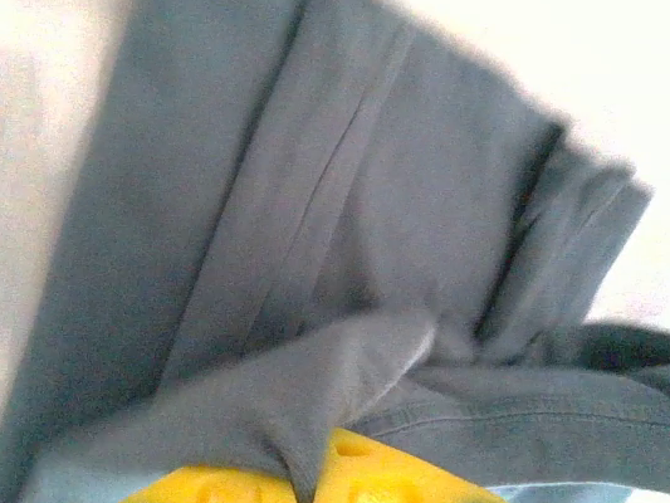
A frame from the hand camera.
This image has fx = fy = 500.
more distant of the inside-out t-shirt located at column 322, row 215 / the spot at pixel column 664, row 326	the spot at pixel column 664, row 326
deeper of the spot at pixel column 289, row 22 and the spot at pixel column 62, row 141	the spot at pixel column 289, row 22
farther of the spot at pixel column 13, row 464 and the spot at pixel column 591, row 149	the spot at pixel column 591, row 149
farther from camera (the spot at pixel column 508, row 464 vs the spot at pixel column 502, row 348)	the spot at pixel column 502, row 348
